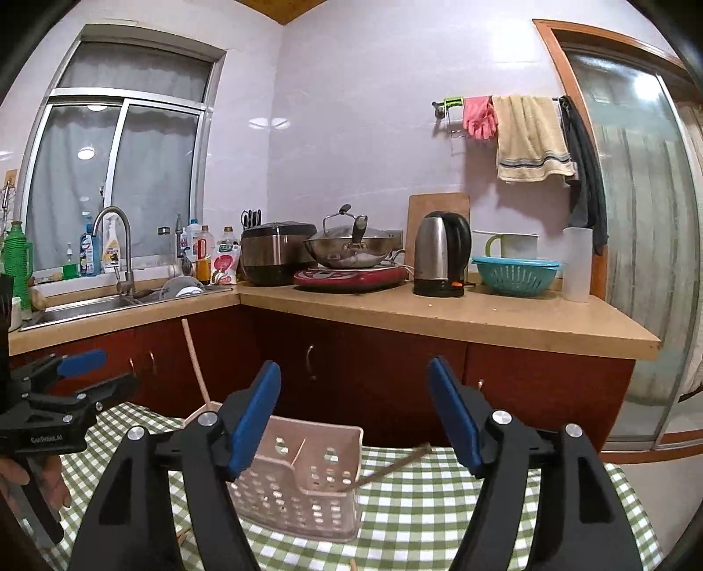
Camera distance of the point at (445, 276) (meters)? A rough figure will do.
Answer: approximately 0.68 meters
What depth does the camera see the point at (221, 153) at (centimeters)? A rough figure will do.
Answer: approximately 125 centimeters
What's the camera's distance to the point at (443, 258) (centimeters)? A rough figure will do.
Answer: approximately 68 centimeters
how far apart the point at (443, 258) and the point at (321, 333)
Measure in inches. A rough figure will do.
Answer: approximately 15 inches
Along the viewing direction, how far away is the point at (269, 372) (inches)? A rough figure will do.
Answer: approximately 4 inches
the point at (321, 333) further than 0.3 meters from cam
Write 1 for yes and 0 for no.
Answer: 1
